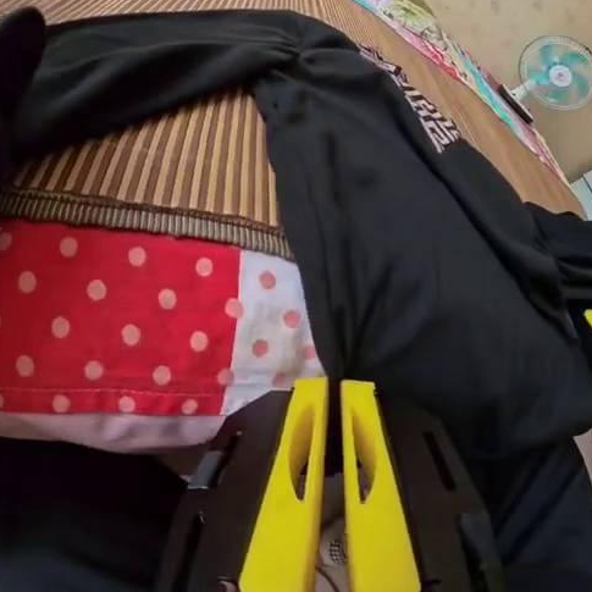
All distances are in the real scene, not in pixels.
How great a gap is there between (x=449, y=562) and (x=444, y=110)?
0.776m

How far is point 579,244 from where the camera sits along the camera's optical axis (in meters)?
0.482

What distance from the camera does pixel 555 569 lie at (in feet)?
0.839

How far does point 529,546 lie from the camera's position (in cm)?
29.1

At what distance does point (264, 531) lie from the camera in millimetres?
62

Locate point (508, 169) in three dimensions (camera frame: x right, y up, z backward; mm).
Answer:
(469, 323, -693)

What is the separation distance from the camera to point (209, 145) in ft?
0.702

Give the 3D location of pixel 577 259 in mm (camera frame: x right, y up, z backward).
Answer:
(468, 94, -468)

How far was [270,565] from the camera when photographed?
54mm

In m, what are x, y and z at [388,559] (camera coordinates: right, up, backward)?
(0.018, -0.052, -0.054)

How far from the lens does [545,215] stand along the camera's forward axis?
54.2cm

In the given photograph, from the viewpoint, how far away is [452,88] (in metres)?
0.825

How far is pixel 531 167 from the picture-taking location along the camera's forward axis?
913mm

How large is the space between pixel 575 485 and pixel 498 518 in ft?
0.468
